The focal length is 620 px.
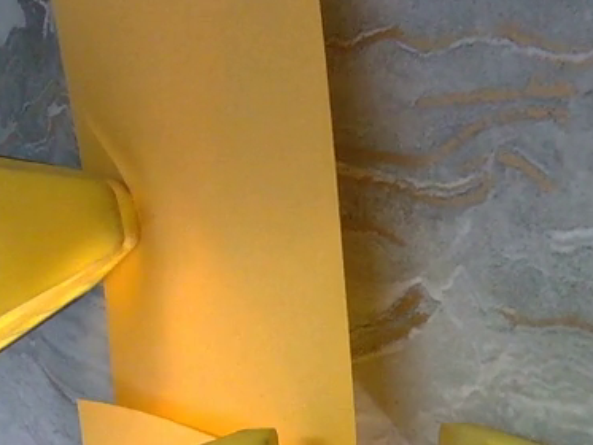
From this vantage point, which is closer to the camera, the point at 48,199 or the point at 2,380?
the point at 48,199

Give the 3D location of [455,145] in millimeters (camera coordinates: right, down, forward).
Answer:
(22, -11, 84)

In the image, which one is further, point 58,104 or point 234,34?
point 58,104

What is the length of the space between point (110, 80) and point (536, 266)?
0.335 feet

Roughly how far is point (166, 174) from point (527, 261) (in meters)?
0.08

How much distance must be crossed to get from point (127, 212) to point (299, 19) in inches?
2.48

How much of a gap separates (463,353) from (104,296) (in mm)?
108

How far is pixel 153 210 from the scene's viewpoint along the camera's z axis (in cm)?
13.5

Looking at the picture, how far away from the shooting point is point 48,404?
208 mm

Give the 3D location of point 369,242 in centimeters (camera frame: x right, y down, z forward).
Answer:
(1.2, 0.3, 9.8)

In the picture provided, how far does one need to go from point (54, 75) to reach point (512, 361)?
0.14 meters

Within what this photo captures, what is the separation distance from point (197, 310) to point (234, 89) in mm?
47

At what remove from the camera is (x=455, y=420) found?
0.301 feet

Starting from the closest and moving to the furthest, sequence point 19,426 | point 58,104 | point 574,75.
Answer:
1. point 574,75
2. point 58,104
3. point 19,426

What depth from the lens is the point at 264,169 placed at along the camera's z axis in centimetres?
10.6

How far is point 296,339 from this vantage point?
0.11m

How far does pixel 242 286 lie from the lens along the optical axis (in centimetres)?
11.6

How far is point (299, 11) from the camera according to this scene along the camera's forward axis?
0.313 feet

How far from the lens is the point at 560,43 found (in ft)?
0.23

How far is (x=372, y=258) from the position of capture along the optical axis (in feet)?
0.32

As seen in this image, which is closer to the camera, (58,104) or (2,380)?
(58,104)

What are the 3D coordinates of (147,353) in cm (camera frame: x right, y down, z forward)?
(-3.4, 3.0, 14.8)

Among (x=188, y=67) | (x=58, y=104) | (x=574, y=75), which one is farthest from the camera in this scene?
(x=58, y=104)
